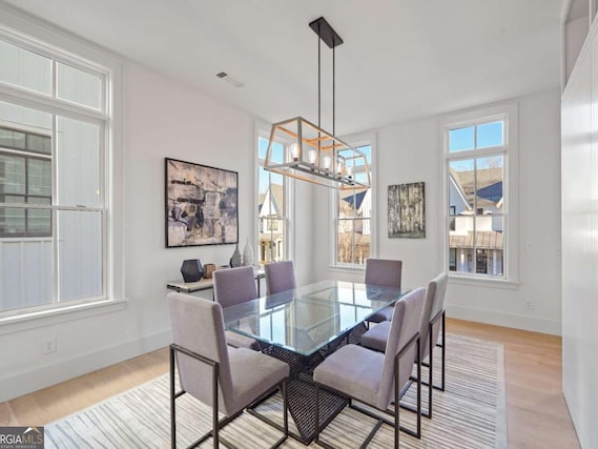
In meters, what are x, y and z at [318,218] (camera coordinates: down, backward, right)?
(-0.13, -5.67, 0.42)

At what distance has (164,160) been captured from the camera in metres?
3.34

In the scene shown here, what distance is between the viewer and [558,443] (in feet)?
5.60

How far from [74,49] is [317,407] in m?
3.53

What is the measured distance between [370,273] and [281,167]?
1861mm

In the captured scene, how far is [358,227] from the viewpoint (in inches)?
206

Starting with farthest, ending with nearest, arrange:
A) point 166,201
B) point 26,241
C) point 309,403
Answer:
point 166,201 > point 26,241 > point 309,403

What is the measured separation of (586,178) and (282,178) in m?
4.07

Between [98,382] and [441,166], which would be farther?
[441,166]

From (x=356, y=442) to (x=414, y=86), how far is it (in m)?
3.61

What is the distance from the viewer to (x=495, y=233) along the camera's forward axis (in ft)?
12.7

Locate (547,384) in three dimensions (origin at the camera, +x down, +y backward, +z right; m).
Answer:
(1.37, -2.33, 2.13)

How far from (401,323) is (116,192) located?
9.59 feet

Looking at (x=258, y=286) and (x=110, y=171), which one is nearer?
(x=110, y=171)

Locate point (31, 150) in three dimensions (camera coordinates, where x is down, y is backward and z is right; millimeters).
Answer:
(-626, -2546, -2266)

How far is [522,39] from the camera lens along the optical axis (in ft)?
8.16

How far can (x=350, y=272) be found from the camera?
206 inches

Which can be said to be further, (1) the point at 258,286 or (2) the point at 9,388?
(1) the point at 258,286

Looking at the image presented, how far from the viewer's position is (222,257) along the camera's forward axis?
12.9 ft

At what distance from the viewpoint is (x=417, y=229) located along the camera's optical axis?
14.5ft

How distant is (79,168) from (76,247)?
2.46 ft

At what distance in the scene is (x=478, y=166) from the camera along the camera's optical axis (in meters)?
4.01

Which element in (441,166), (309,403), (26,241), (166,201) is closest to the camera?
(309,403)
